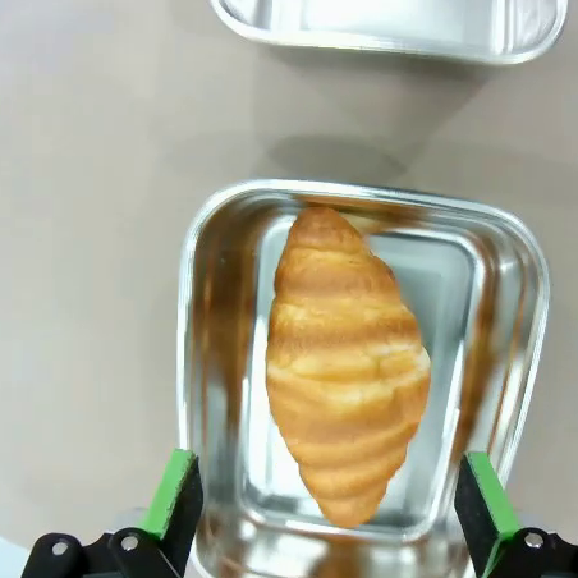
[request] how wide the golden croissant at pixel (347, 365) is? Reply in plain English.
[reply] The real-world width of the golden croissant at pixel (347, 365) is close to 0.068 m.
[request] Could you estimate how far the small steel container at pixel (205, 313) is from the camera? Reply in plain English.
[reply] The photo places the small steel container at pixel (205, 313) at a depth of 0.173 m.
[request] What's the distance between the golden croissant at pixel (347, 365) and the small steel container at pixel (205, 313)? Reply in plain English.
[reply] The distance separating the golden croissant at pixel (347, 365) and the small steel container at pixel (205, 313) is roughly 0.058 m.
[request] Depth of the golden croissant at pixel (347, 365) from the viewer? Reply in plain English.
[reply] In this image, the depth of the golden croissant at pixel (347, 365) is roughly 0.173 m.
